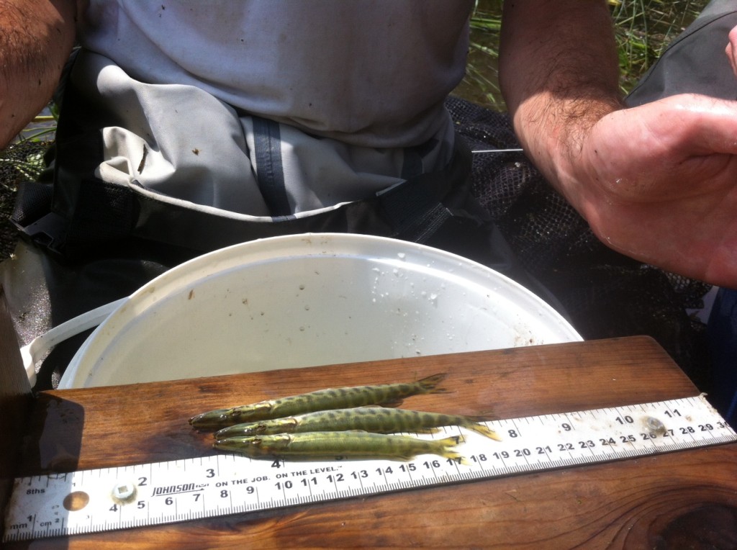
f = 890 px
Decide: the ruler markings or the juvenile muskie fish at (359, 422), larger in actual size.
ruler markings
